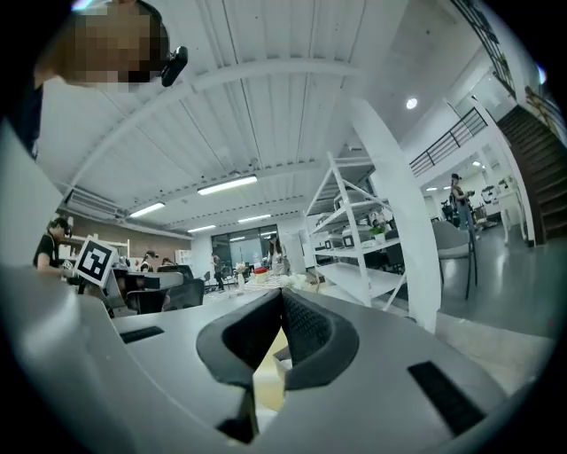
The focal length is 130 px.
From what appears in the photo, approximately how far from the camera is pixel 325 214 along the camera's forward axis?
2279 millimetres

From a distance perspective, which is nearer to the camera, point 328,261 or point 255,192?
point 255,192

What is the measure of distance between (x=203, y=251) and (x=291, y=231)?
12.178 ft

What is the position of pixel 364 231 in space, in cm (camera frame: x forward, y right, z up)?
(140.9, 93.9, -9.6)

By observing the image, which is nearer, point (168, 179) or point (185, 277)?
point (185, 277)

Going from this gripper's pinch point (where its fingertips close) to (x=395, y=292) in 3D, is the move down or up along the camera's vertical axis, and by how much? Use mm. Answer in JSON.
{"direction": "down", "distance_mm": 579}

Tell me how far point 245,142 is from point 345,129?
4.984 ft

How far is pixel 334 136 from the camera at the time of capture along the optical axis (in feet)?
6.10

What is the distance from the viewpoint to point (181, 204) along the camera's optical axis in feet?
10.84

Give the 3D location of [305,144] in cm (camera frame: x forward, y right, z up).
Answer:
(222.7, 40.0, 143.7)

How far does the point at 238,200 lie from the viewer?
3977 millimetres

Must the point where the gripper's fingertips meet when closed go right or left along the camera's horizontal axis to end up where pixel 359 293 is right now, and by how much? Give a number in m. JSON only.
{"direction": "right", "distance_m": 0.750}

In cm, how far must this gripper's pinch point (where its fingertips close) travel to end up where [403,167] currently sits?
147.7

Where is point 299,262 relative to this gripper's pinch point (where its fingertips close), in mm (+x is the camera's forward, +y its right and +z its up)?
(5207, 683, -1514)

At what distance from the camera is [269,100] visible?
1312 millimetres

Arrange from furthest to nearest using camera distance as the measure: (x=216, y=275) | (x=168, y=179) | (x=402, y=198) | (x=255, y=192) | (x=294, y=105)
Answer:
1. (x=216, y=275)
2. (x=255, y=192)
3. (x=168, y=179)
4. (x=294, y=105)
5. (x=402, y=198)

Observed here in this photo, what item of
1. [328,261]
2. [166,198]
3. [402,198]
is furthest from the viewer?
[328,261]

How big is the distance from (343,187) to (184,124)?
6.907 feet

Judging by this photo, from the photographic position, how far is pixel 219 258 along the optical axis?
4.84 metres

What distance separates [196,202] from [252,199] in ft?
5.54

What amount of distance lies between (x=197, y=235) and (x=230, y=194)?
2.95 meters

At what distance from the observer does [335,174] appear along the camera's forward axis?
1187 millimetres

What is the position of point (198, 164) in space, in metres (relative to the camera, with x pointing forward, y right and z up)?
(2.098, -1.542, 1.081)

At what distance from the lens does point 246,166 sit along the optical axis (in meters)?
2.51

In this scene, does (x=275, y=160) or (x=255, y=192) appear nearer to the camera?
(x=275, y=160)

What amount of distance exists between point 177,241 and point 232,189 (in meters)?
3.96

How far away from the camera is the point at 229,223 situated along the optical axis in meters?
4.91
